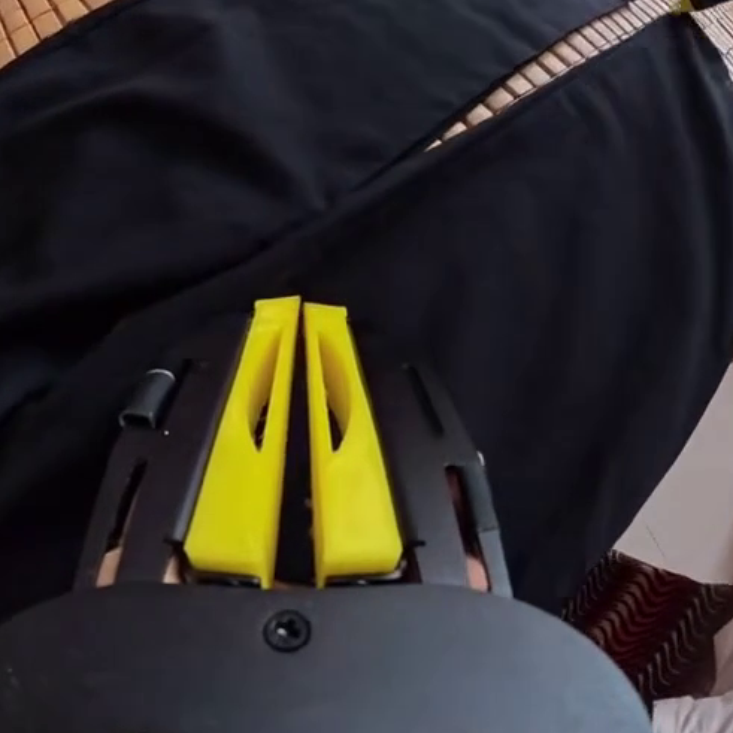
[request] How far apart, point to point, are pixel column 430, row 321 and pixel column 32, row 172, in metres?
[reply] 0.258
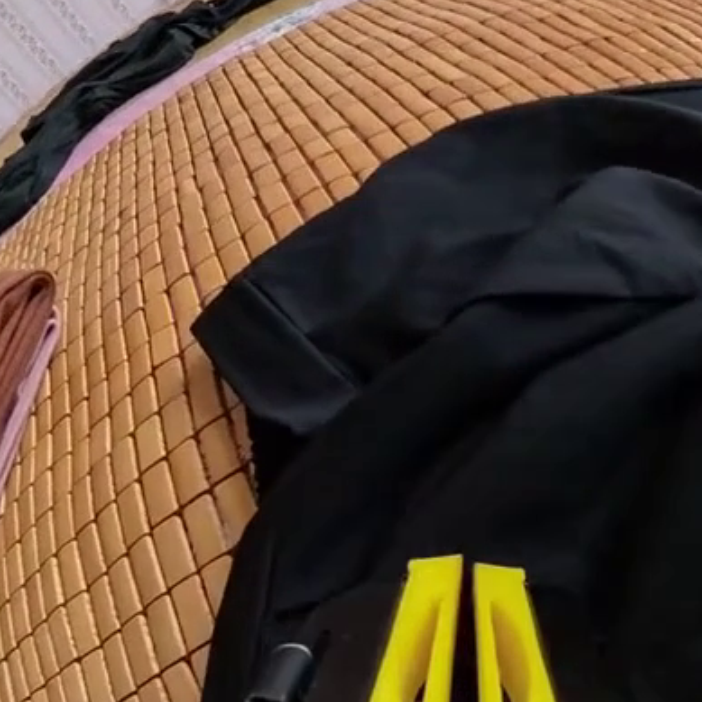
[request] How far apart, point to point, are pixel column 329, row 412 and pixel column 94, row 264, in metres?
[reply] 0.447
